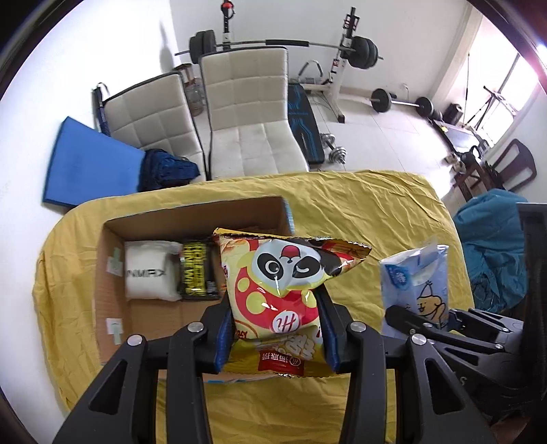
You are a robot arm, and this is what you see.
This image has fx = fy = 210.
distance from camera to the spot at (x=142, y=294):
30 cm
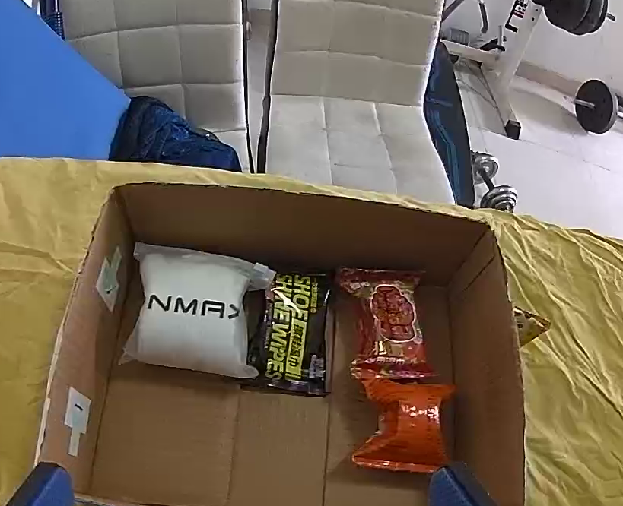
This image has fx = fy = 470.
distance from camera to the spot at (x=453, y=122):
159 cm
